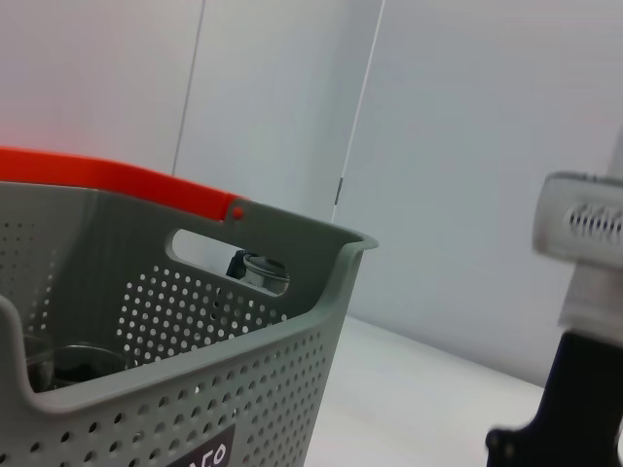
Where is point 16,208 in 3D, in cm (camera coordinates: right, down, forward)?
(-20.4, -2.0, 42.1)

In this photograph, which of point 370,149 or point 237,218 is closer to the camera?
point 237,218

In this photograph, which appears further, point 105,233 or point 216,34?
point 216,34

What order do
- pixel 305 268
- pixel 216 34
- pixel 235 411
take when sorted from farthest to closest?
1. pixel 216 34
2. pixel 305 268
3. pixel 235 411

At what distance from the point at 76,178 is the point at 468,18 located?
622 mm

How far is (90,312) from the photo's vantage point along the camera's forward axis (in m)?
0.48

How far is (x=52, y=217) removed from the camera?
447 mm

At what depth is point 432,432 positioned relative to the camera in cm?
57.3

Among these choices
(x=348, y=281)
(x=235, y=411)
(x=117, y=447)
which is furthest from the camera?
(x=348, y=281)

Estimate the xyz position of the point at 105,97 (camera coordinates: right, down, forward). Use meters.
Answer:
(-0.162, -0.113, 0.483)

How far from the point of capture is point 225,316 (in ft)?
1.47

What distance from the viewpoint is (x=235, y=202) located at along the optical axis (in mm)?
448

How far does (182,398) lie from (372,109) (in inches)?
29.38

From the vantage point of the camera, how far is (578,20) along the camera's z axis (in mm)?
796

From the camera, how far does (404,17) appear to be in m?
0.88

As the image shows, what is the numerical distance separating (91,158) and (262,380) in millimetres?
272

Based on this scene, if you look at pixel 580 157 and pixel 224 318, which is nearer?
pixel 224 318

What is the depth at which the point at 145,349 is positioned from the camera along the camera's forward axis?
18.74 inches

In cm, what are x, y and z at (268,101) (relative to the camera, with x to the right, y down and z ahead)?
(-4.4, -15.9, 69.8)

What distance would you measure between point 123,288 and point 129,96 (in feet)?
0.53

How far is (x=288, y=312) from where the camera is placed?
0.42 m

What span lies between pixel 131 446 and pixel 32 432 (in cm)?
4.6

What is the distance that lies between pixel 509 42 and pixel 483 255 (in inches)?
11.80
